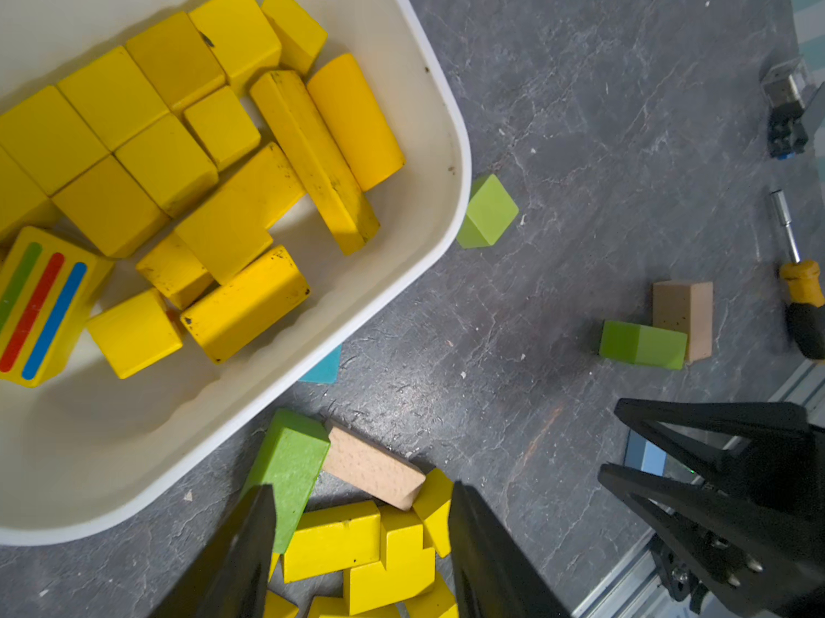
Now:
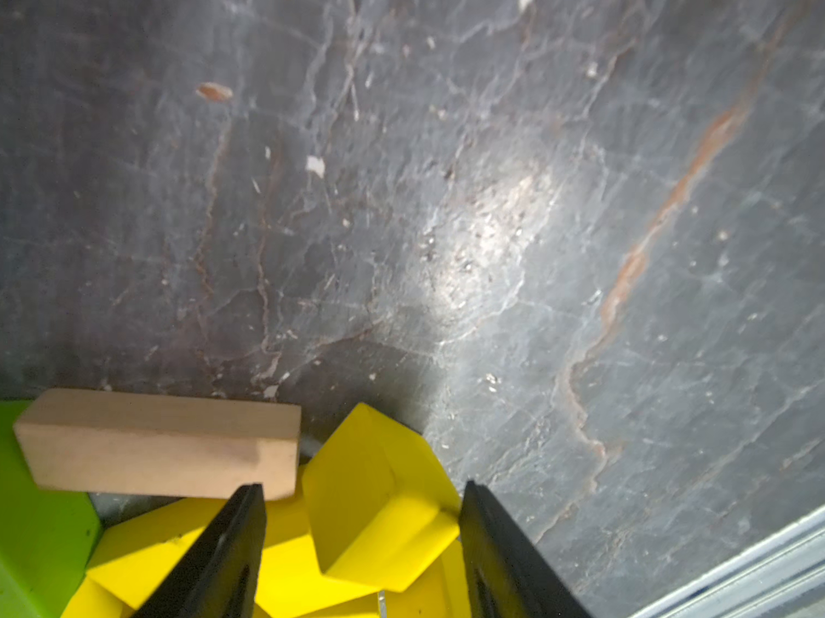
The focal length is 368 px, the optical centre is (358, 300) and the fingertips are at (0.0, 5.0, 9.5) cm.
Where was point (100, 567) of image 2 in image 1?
[300, 531]
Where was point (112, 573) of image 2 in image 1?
[300, 538]
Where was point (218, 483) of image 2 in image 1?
[389, 489]
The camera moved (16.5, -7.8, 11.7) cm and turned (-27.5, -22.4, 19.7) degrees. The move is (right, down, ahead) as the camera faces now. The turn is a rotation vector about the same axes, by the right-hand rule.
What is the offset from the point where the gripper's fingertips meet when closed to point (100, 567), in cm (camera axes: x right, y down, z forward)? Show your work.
Same point in image 1: (300, 531)
Lens distortion: small
Corrected for the turn = (300, 531) rotated by (27.5, 22.4, -19.7) degrees = (488, 317)
Parallax in x = 488 - 100 = 388 px
Pixels from centre = 488 - 358 = 130 px
Depth = (focal length × move right - pixels from centre × move ahead) / parallax = (368 × 16.5 - 130 × 11.7) / 388 = (6072 - 1521) / 388 = 4551 / 388 = 11.7 cm
Right of the camera ≈ -8.3 cm
Down from the camera ≈ 8.0 cm
Offset = (right, down, depth) - fingertips = (-8.3, 8.0, 11.7) - (0.0, 5.0, 9.5) = (-8.3, 3.0, 2.2) cm
If I closed now, would that point be between the fingertips? no
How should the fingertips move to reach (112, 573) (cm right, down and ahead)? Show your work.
Same point in image 1: (300, 538)
Lens distortion: small
Corrected for the turn = (300, 538) rotated by (27.5, 22.4, -19.7) degrees = (490, 322)
Parallax in x = 490 - 112 = 378 px
Pixels from centre = 490 - 358 = 132 px
Depth = (focal length × move right - pixels from centre × move ahead) / parallax = (368 × 16.5 - 132 × 11.7) / 378 = (6072 - 1544.4) / 378 = 4527.6 / 378 = 12.0 cm
Right of the camera ≈ -8.1 cm
Down from the camera ≈ 8.4 cm
Offset = (right, down, depth) - fingertips = (-8.1, 8.4, 12.0) - (0.0, 5.0, 9.5) = (-8.1, 3.4, 2.5) cm
If I closed now, would that point be between the fingertips? no
